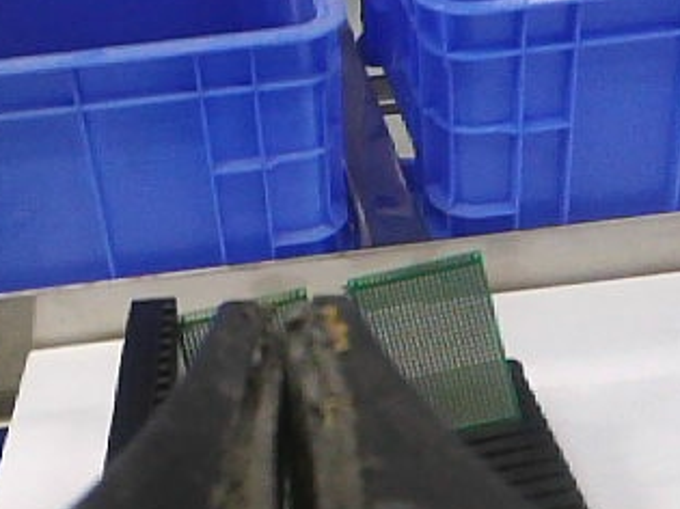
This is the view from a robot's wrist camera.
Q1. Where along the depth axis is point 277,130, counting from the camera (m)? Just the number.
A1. 0.562

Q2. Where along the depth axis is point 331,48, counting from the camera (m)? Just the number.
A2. 0.543

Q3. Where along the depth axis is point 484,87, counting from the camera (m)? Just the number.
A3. 0.567

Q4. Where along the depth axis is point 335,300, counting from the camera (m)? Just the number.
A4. 0.127

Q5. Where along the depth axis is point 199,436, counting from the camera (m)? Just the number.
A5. 0.084

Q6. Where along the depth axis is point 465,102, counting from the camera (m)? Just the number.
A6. 0.572

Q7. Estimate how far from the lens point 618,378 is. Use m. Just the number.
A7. 0.556

